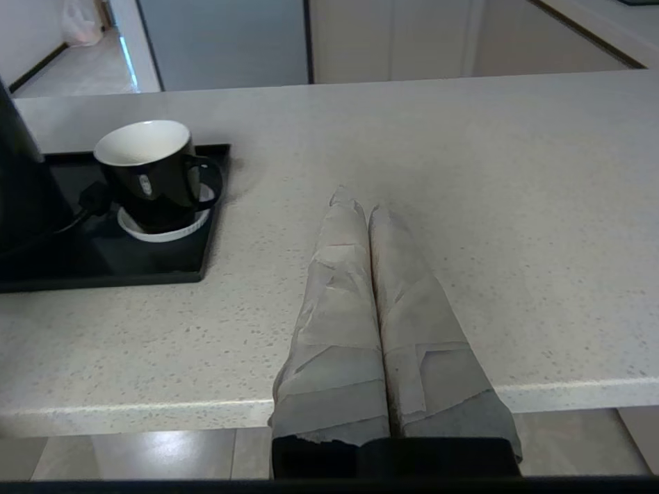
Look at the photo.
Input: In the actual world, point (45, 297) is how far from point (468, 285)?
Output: Around 37.4 cm.
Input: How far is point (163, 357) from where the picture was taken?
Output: It's about 35.2 cm away.
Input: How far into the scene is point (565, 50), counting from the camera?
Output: It's 117.0 cm away.
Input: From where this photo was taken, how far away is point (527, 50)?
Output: Maybe 137.9 cm.
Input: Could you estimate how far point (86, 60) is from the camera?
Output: About 347.5 cm.
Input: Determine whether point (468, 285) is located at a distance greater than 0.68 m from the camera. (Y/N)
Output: N
